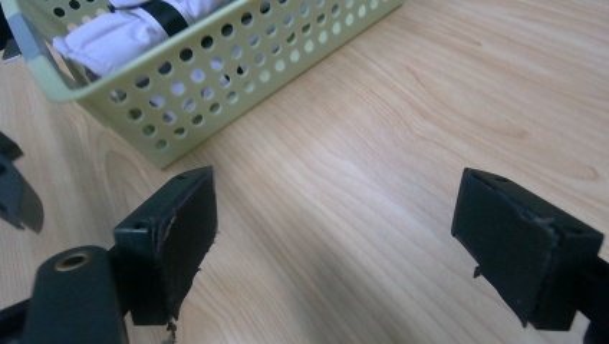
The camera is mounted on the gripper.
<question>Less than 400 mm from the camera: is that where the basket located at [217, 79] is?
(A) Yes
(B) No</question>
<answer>A</answer>
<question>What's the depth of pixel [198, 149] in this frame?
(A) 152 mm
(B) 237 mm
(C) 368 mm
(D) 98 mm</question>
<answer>B</answer>
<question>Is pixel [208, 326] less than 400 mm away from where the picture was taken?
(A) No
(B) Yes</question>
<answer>B</answer>
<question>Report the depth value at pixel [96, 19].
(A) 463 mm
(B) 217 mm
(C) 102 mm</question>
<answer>B</answer>
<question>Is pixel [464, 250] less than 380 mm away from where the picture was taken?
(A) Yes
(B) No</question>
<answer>A</answer>
